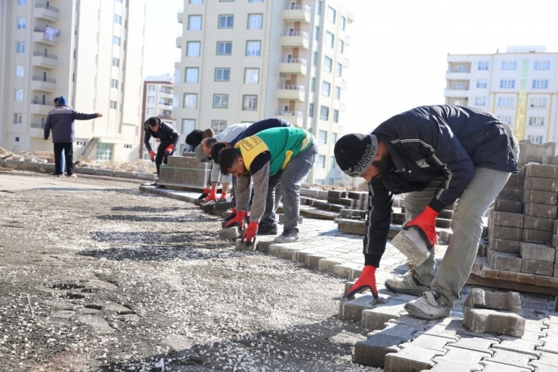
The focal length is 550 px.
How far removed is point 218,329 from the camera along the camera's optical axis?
3.45m

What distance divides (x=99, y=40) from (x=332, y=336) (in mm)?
50551

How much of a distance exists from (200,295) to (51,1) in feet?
164

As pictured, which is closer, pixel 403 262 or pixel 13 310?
pixel 13 310

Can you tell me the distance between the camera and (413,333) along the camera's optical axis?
3230 millimetres

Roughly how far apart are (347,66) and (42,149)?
29.4m

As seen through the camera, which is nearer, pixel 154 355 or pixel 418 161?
pixel 154 355

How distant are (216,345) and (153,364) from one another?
45cm

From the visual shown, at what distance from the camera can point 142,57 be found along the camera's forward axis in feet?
180

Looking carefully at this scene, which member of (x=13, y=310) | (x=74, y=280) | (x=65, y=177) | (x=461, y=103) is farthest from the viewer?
(x=461, y=103)

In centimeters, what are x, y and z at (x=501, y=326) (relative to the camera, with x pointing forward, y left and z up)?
(329, -133, -84)

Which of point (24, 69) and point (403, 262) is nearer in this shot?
point (403, 262)

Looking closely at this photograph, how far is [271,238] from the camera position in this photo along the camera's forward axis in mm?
6777

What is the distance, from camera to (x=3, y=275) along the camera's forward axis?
4.15 m

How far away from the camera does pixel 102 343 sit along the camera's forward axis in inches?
119

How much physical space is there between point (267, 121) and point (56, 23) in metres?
46.3

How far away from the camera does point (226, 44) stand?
1769 inches

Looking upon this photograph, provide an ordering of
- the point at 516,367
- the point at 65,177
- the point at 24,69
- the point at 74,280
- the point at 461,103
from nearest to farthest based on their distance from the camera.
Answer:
the point at 516,367
the point at 74,280
the point at 65,177
the point at 24,69
the point at 461,103

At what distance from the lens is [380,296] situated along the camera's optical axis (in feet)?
13.3

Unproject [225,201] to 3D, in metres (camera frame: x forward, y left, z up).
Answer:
(9.50, 0.93, -0.26)

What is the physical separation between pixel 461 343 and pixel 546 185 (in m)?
2.14

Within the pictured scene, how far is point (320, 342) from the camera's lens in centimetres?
342

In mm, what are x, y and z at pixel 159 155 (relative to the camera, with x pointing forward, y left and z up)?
(13117, 2850, 719)
